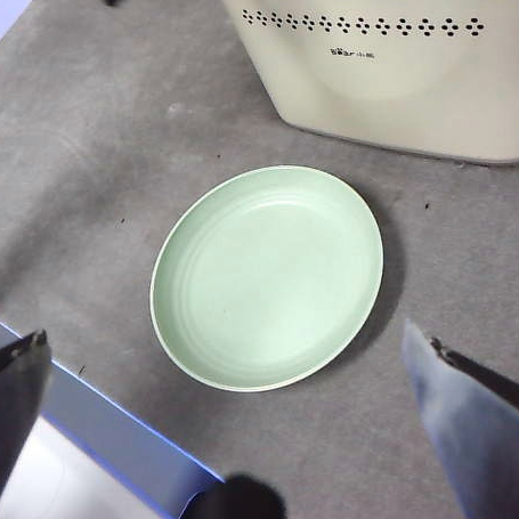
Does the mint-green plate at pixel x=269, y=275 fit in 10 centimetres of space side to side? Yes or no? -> no
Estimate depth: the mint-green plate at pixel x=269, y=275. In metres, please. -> about 0.429 metres
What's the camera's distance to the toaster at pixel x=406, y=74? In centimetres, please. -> about 34.0 centimetres
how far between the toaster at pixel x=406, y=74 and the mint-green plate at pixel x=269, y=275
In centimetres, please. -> about 18.4 centimetres
